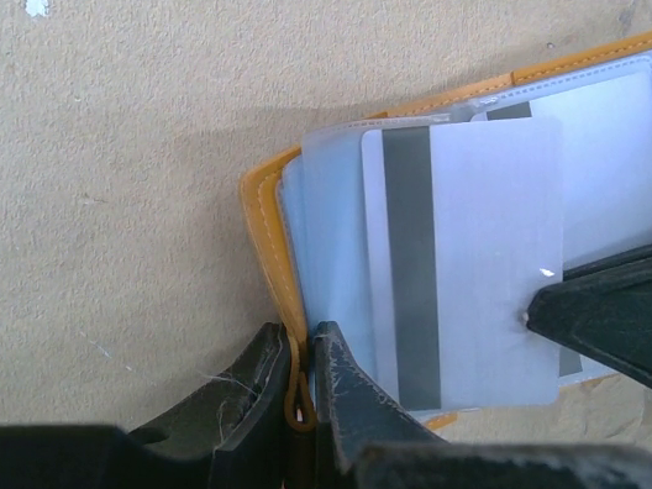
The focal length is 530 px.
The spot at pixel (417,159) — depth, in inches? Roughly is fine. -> 6in
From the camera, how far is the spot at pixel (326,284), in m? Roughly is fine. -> 0.15m
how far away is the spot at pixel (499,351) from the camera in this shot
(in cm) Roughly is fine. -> 16cm
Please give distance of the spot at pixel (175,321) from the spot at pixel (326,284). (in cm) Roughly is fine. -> 4cm
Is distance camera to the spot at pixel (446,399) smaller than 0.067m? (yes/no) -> No
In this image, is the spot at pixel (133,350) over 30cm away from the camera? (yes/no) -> No
